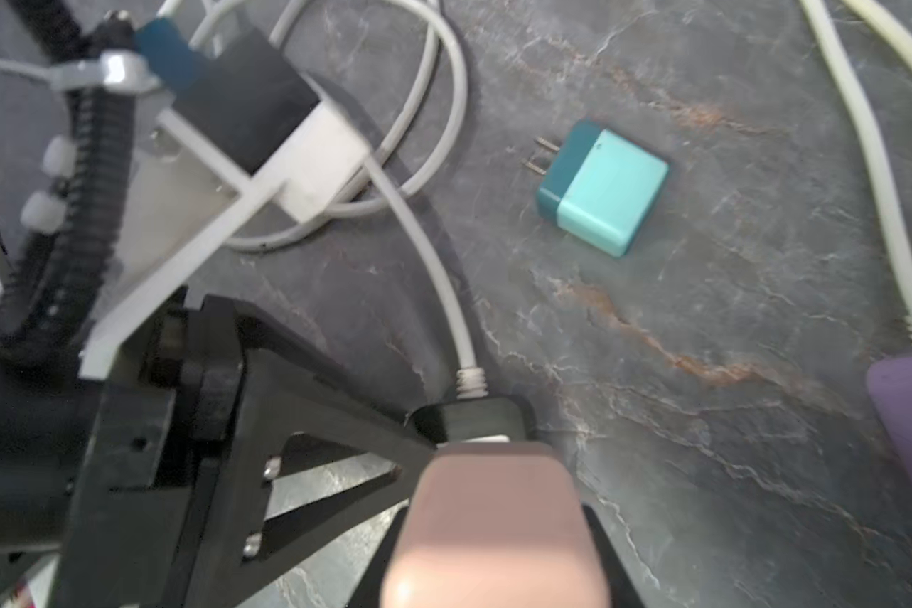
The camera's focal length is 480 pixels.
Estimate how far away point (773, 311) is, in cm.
20.4
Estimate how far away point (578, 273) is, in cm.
22.3
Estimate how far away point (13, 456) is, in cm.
10.7
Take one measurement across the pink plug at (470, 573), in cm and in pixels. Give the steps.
Real size ≈ 2.5 cm
Endpoints: (384, 573), (604, 573)
Apparent size = 604 − 384 = 220 px
